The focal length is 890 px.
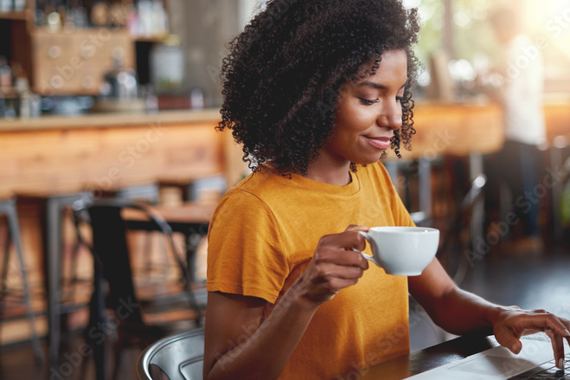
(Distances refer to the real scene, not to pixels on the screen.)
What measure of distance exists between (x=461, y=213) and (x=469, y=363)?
2.98 m

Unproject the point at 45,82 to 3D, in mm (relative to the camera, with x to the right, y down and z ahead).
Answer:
(-1791, -801, 6733)

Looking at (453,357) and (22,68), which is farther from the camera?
(22,68)

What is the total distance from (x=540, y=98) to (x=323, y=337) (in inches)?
240

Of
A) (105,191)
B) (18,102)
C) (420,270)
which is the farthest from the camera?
(18,102)

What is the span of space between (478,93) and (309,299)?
23.7ft

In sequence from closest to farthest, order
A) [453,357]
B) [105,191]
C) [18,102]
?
[453,357], [105,191], [18,102]

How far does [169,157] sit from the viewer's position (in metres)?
5.09

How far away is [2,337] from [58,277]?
484 mm

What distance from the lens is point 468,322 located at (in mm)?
1473

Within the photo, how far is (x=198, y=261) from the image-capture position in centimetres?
524

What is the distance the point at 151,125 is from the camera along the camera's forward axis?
16.2 ft

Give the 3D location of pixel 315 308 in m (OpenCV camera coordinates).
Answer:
(0.04, 0.15, 1.14)

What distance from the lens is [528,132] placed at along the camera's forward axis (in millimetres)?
6913

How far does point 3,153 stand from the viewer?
442 centimetres

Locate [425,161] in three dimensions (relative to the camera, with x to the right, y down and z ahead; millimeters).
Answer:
(873, -178, 5539)

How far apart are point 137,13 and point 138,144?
9.19 ft

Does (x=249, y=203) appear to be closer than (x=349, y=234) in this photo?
No

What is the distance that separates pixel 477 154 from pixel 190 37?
238 cm

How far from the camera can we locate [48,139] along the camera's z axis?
459cm

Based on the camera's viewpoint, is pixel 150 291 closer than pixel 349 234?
No

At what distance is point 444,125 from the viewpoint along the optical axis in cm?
684

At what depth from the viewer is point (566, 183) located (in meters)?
7.74
